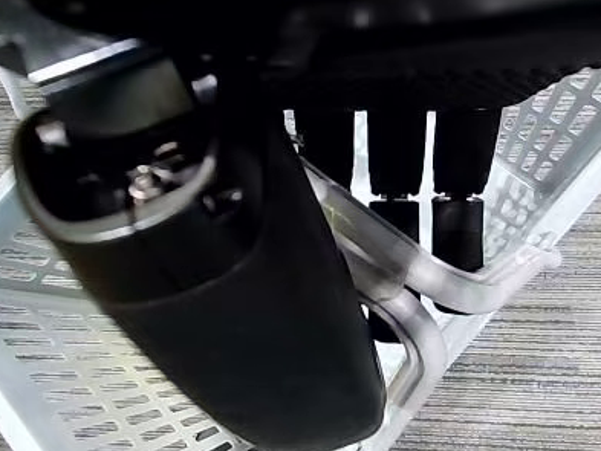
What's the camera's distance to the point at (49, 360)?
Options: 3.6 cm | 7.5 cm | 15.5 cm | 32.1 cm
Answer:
32.1 cm
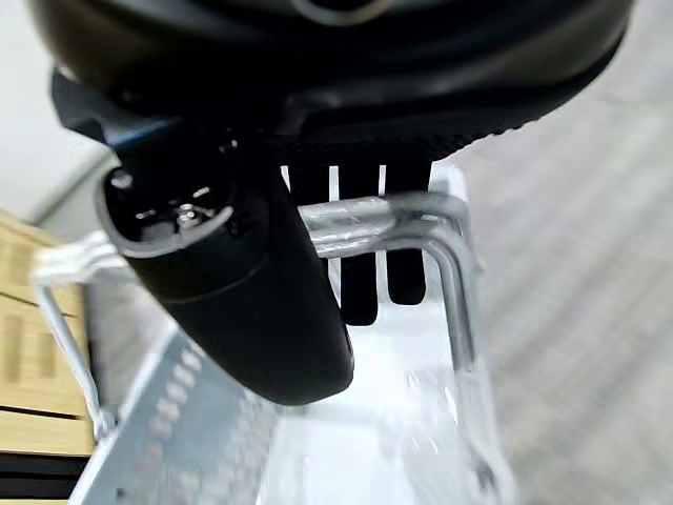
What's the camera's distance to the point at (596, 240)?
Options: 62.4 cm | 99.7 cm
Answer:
62.4 cm
